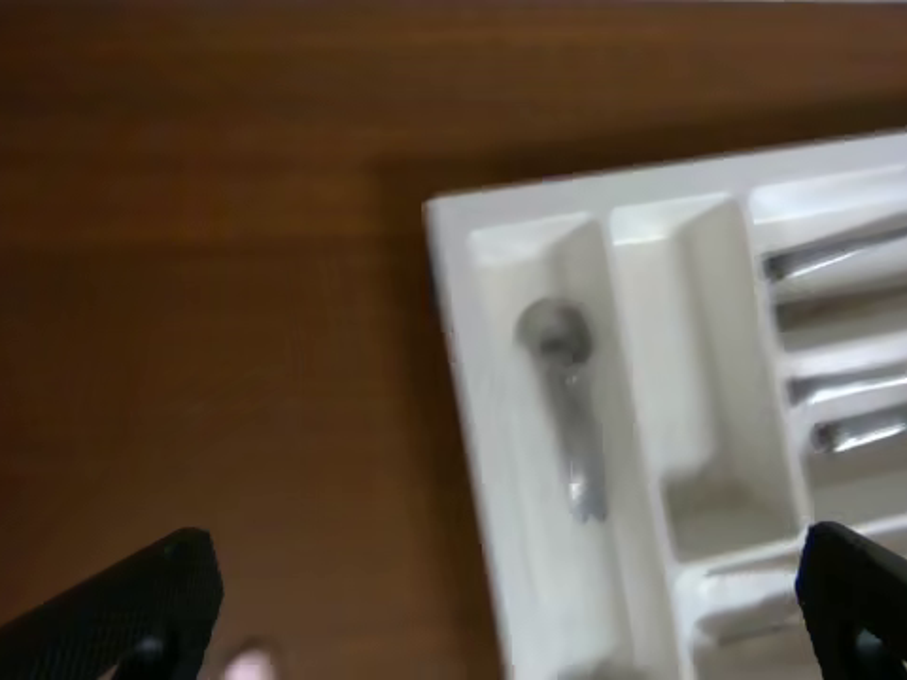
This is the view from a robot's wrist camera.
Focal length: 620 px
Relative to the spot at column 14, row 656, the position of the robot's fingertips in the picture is higher.
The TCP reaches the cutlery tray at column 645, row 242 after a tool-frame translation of 82 millimeters right, 41 millimeters down and 302 millimeters forward.
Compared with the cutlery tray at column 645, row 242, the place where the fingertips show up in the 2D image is lower.
